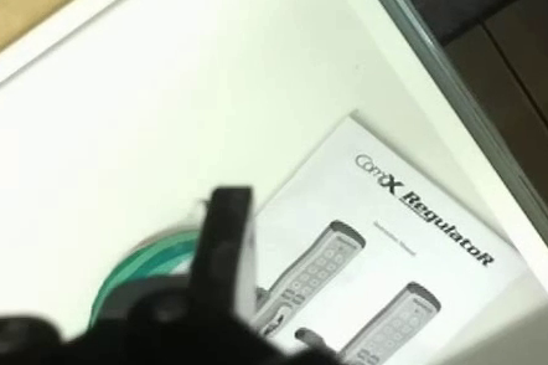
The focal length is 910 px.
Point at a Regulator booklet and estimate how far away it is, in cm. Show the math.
Position in the image: (380, 262)
Endpoints: (273, 198), (448, 341)
Size in pixels = √((448 - 273)² + (341 - 198)²) = 226 px
Physical size ≈ 14.6 cm
Depth = focal length × physical size / size in pixels = 910 × 14.6 / 226 = 58.8 cm
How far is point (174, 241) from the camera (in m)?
0.540
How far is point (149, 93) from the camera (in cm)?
53.7
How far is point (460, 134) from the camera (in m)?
0.446
